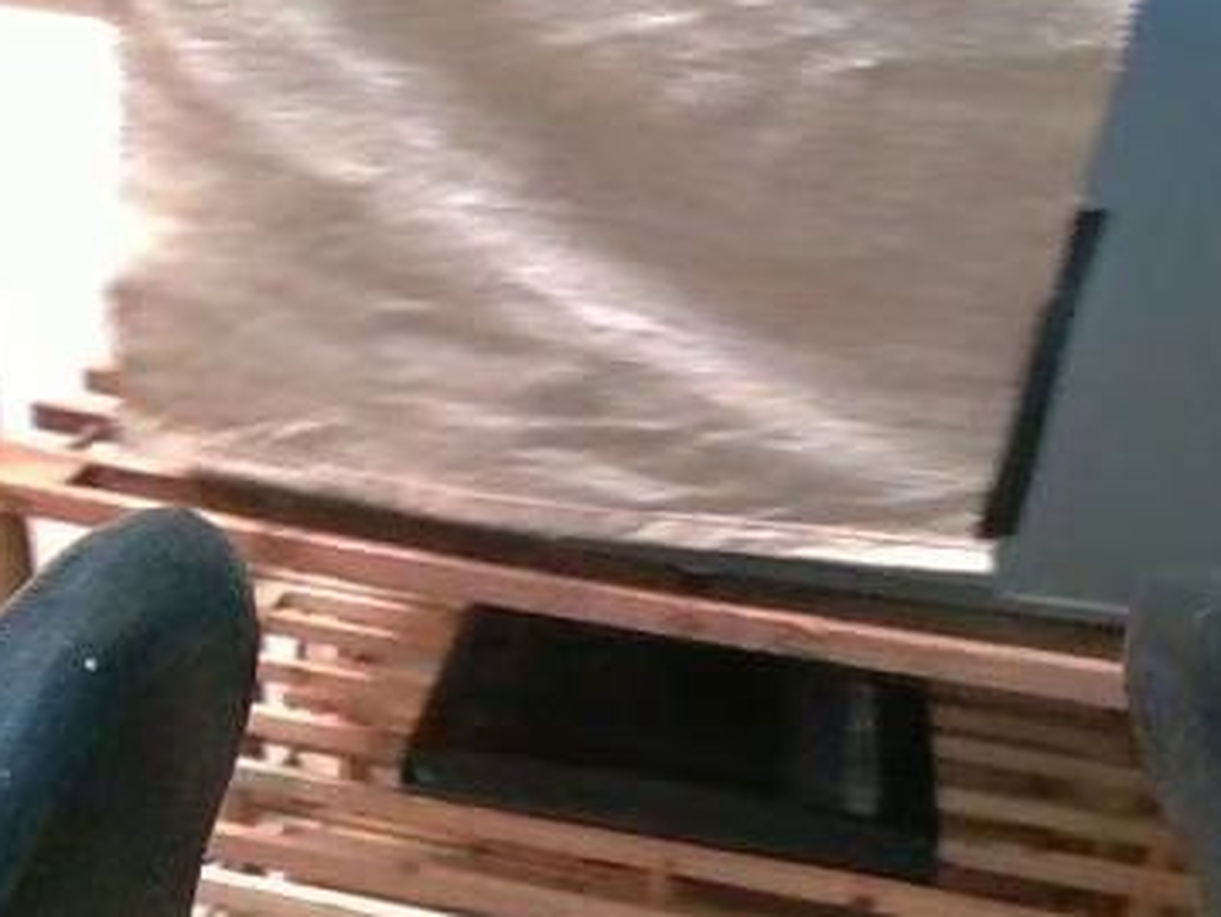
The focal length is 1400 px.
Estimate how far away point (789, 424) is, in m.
0.472
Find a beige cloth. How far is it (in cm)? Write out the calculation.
Pixel: (632, 8)
Edges: (127, 69), (1102, 99)
Apparent size = √((1102 - 127)² + (99 - 69)²) = 975 px
Actual size ≈ 29.8 cm
Depth = focal length · actual size / apparent size = 1400 · 29.8 / 975 = 42.8 cm
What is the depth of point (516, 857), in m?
0.678
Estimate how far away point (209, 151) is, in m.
0.443
